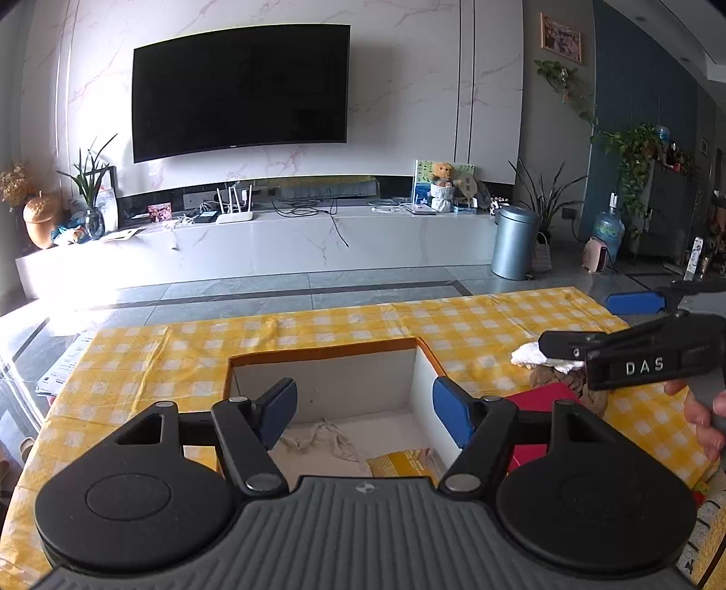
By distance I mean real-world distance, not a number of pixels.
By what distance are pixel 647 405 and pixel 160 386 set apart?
0.756 meters

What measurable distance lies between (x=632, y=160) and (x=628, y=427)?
8.906 ft

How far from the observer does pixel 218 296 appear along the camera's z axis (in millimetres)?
1521

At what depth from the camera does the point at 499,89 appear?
1686 mm

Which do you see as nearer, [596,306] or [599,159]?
[596,306]

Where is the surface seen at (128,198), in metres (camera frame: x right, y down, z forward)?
(-1.397, -0.621, 1.580)

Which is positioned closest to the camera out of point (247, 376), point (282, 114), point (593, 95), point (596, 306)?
point (247, 376)

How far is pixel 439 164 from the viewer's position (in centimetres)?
181.2

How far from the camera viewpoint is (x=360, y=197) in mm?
1918

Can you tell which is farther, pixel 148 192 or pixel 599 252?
pixel 599 252

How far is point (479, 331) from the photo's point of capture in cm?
57.9

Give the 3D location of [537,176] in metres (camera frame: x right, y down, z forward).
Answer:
(1.204, -0.883, 2.026)

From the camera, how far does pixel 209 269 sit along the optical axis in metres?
1.639

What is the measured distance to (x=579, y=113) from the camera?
1835 mm

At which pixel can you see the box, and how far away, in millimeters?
[422,377], 354 millimeters

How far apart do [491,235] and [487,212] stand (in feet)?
0.471

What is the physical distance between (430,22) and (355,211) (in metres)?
1.256

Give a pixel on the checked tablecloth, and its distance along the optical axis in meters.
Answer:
[345, 322], 0.595 meters

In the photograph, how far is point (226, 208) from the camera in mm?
1703
